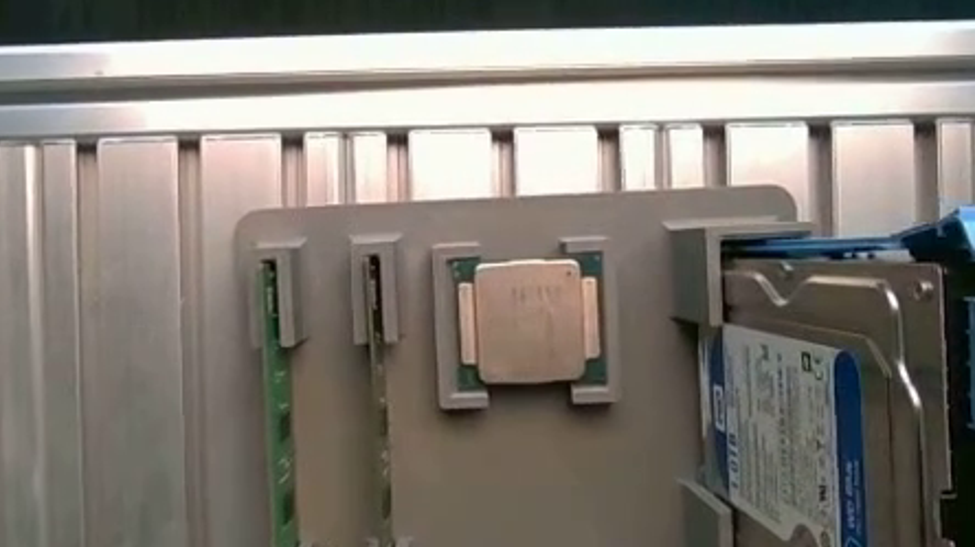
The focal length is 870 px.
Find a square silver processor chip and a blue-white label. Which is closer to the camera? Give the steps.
Square silver processor chip: pixel (530, 310), depth ≈ 30.5 cm
Blue-white label: pixel (782, 394), depth ≈ 24.3 cm
Depths: 24.3 < 30.5
Closer to the camera: blue-white label
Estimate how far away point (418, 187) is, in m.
0.329
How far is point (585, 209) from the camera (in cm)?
32.1
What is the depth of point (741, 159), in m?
0.327
